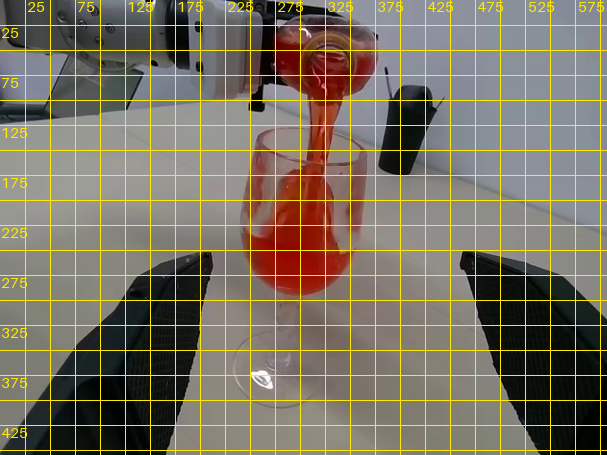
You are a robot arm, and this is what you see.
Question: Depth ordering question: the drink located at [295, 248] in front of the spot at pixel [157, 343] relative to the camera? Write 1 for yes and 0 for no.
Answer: 0

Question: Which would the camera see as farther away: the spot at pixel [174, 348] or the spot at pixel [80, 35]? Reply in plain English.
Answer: Looking at the spot at pixel [174, 348] and the spot at pixel [80, 35], the one further back is the spot at pixel [80, 35].

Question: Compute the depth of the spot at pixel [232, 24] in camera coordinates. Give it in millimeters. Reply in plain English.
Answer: From the lens, the spot at pixel [232, 24] is about 193 mm away.

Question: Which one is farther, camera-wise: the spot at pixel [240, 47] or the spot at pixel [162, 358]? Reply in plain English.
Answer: Depth comparison of the spot at pixel [240, 47] and the spot at pixel [162, 358]: the farther is the spot at pixel [240, 47].

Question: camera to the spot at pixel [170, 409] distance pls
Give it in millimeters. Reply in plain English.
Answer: The spot at pixel [170, 409] is at a depth of 73 mm.

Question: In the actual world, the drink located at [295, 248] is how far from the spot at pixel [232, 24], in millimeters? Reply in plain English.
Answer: The vector from the drink located at [295, 248] to the spot at pixel [232, 24] has a length of 121 mm.

